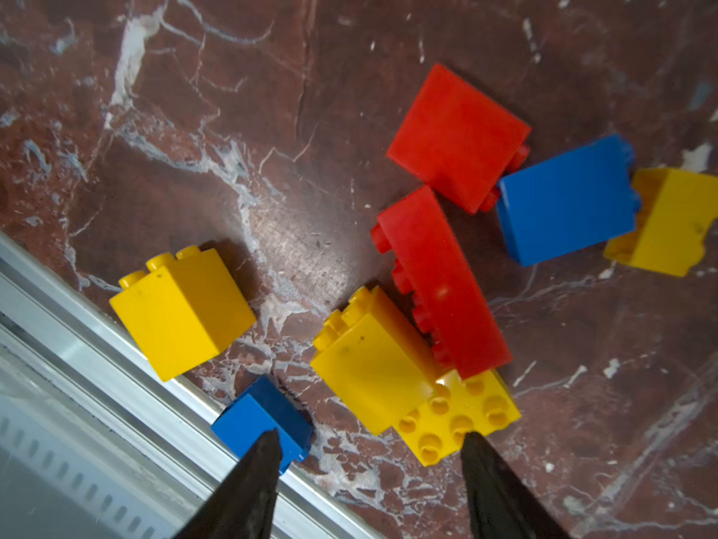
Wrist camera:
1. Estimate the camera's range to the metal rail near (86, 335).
about 17.3 cm
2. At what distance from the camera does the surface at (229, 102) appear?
about 12.9 cm
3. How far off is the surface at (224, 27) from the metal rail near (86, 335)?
about 16.6 cm
